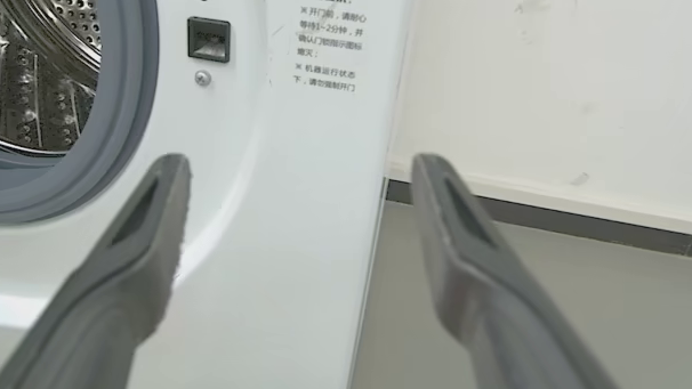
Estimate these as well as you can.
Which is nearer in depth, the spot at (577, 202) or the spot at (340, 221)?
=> The spot at (340, 221).
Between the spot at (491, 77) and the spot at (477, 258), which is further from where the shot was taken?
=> The spot at (491, 77).
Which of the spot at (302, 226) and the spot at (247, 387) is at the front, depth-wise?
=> The spot at (302, 226).
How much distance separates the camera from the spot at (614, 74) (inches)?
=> Approx. 32.8 inches.
